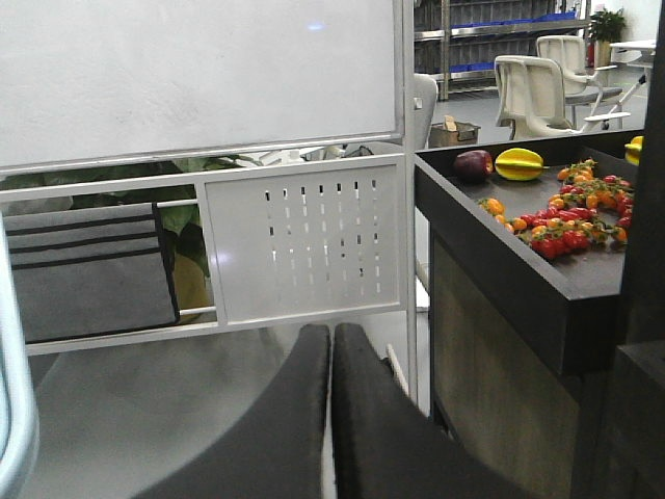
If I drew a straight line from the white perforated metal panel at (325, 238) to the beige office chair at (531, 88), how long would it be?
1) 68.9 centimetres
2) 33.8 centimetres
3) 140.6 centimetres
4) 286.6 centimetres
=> 3
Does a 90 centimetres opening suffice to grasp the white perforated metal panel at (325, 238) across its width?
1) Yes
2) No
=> 1
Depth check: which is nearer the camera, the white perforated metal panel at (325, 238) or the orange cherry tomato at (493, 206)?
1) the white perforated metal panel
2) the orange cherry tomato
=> 2
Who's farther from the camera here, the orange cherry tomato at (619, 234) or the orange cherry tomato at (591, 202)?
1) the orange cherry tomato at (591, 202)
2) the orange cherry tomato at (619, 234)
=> 1
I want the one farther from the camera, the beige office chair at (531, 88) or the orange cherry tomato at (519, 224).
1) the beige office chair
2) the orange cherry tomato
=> 1
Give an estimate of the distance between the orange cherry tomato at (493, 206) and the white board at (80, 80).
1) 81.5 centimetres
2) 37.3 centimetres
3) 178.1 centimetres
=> 1
